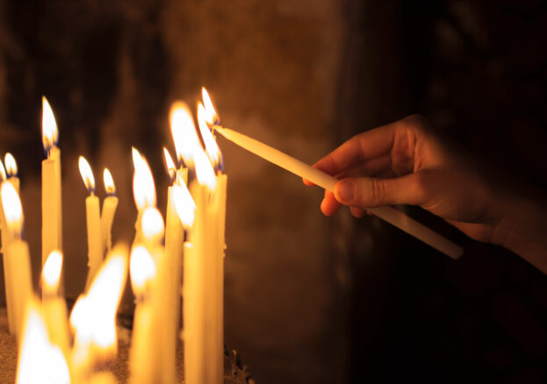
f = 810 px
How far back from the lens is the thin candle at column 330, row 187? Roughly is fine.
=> around 21 inches
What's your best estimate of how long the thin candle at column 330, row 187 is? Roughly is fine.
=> around 7 inches
